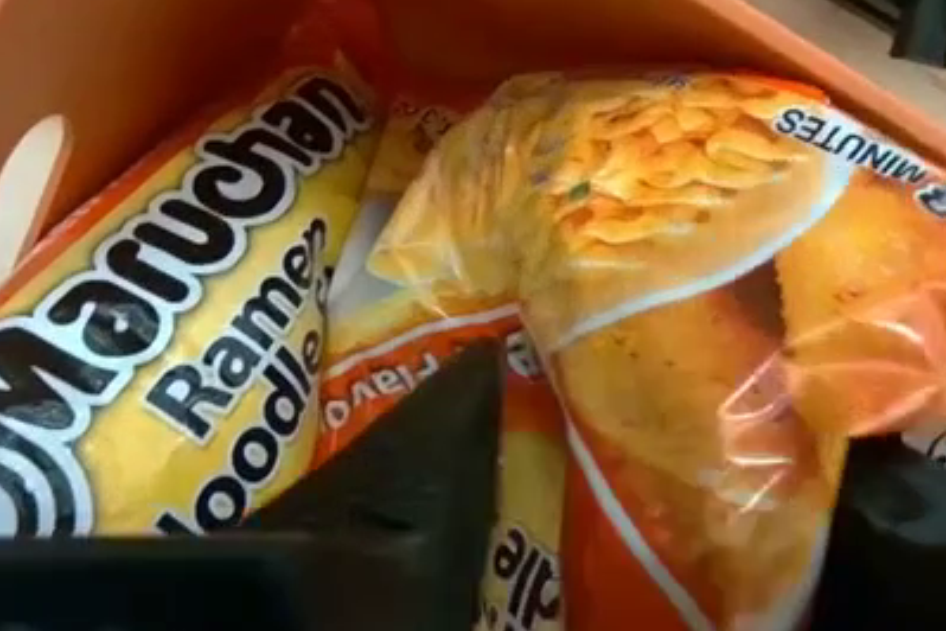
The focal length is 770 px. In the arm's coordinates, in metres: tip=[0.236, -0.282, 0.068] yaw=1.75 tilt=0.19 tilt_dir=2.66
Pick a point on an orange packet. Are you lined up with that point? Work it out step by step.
Orange packet: at (712, 276)
Spot straight below the gripper: (613, 381)
Offset right in the image ≈ 0.003 m
Offset up in the image ≈ 0.022 m
Image right, in the arm's axes = (cos(yaw), sin(yaw)) = (cos(1.75), sin(1.75)) = (-0.178, 0.984)
Image up, in the arm's axes = (-sin(yaw), cos(yaw)) = (-0.984, -0.178)
Move = offset right × image right + offset up × image up = 0.003 × (-0.178, 0.984) + 0.022 × (-0.984, -0.178) = (-0.022, -0.001) m
New position = tip + move = (0.236, -0.282) + (-0.022, -0.001) = (0.214, -0.283) m
Length of the move = √((-0.022)² + (-0.001)²) = 0.022 m
Lined up (within 0.02 m)? 0.022 ≥ 0.02, so no
